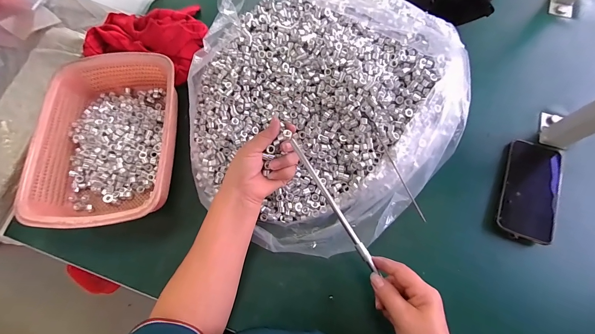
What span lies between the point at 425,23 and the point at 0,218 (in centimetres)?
78.4

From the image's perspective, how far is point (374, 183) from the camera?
17.13 inches

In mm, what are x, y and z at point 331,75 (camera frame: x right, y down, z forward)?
(57, -154, 475)

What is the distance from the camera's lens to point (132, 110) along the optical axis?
0.510m

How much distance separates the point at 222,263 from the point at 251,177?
4.75 inches

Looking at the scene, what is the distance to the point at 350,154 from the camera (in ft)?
1.465

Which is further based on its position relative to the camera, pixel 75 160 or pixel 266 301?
pixel 75 160

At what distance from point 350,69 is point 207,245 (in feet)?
1.146

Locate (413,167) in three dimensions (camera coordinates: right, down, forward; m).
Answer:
(0.179, 0.000, 0.434)

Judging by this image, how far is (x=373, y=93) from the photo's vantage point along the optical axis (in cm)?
45.2

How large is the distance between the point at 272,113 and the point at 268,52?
104mm

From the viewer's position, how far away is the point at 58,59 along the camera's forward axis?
53.8 centimetres

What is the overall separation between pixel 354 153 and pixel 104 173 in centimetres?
41.2

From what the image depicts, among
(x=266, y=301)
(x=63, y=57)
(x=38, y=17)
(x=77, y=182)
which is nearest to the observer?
(x=266, y=301)

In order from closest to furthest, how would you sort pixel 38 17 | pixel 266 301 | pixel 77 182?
1. pixel 266 301
2. pixel 77 182
3. pixel 38 17

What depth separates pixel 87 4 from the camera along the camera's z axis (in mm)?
655

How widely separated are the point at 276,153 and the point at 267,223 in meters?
0.123

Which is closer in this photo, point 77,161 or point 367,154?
point 367,154

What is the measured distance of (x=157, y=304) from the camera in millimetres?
371

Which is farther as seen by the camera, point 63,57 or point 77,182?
point 63,57

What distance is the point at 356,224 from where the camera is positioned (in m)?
0.438

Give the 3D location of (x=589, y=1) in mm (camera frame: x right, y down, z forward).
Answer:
(573, -326, 555)

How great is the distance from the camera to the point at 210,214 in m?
0.391
